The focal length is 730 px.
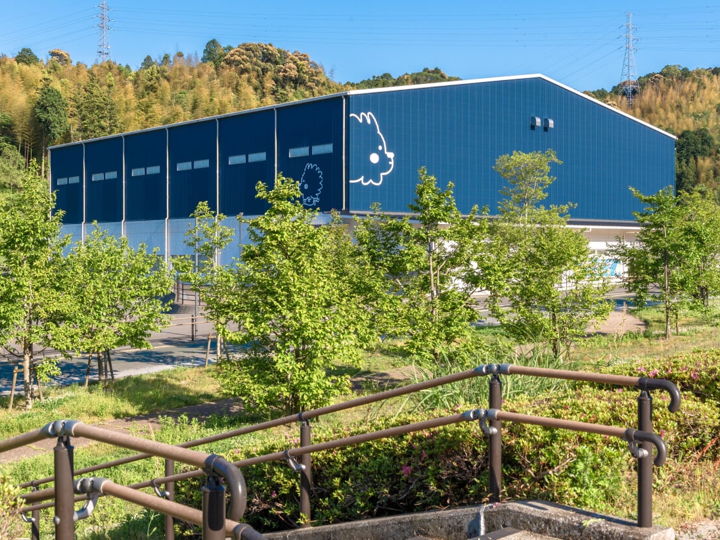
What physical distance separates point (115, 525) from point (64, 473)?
5.79 metres

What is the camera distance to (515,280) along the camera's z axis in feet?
64.6

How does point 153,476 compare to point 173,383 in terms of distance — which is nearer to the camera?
point 153,476

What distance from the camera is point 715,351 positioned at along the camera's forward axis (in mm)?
7571

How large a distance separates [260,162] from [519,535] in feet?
125

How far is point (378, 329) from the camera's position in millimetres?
16716

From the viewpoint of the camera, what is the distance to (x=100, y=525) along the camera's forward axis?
8.31 m

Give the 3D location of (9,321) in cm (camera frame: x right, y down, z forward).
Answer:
(-871, 128, 1810)

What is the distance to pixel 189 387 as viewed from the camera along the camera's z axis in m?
19.9

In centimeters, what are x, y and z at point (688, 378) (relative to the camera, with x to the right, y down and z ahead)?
(286, 94, 629)

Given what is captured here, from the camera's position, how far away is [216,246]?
24149 millimetres

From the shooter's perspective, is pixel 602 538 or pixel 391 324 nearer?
pixel 602 538

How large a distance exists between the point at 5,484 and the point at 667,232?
2452 cm

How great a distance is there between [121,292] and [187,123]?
25253mm

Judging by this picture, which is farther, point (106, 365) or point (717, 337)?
point (106, 365)

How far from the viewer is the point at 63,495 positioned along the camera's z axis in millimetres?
2834

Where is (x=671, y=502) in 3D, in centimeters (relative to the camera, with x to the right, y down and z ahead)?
(189, 141, 439)

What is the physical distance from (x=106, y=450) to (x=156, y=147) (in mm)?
36148

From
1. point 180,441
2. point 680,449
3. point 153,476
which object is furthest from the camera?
point 180,441

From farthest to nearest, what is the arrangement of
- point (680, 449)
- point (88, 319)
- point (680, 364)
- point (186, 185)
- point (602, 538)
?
point (186, 185) > point (88, 319) > point (680, 364) > point (680, 449) > point (602, 538)

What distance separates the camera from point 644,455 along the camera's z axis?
351 cm

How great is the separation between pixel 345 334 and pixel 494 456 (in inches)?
422

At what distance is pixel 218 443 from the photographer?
12.3m
